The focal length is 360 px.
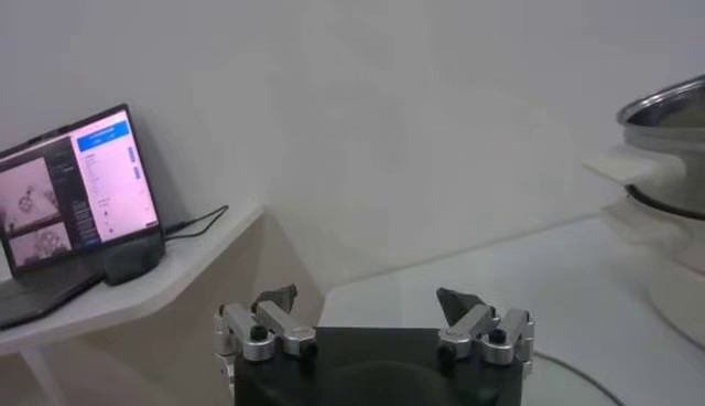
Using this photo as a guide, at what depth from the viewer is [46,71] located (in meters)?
0.666

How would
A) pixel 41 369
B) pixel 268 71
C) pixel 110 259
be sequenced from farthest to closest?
pixel 41 369
pixel 268 71
pixel 110 259

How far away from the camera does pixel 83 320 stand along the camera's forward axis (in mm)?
382

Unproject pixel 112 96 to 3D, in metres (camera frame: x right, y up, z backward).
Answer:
(-0.449, 0.200, -0.667)

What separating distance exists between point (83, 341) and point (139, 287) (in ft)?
2.031

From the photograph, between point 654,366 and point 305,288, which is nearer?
point 654,366

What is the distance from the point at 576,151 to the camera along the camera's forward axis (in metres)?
0.611

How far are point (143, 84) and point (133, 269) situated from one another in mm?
372

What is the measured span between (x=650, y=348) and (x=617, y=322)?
0.044 metres

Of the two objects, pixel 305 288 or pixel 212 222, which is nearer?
pixel 212 222

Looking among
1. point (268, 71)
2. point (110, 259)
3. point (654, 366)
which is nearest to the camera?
point (654, 366)

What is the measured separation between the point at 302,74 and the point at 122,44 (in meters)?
0.328

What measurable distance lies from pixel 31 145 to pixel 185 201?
0.310m

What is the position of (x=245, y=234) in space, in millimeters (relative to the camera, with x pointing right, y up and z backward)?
(-218, -60, -722)

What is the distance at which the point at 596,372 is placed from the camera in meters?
0.359

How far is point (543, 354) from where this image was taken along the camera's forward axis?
398 millimetres

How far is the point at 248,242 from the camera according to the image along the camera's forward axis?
2.382 ft

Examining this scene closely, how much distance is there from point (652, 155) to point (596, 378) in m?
0.218

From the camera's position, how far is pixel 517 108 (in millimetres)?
601

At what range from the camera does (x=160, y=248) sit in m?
0.518

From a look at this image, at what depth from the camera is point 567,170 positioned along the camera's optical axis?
0.621 m

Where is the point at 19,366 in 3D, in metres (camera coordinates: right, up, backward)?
(-0.824, -0.398, -0.885)

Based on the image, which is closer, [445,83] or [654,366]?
[654,366]
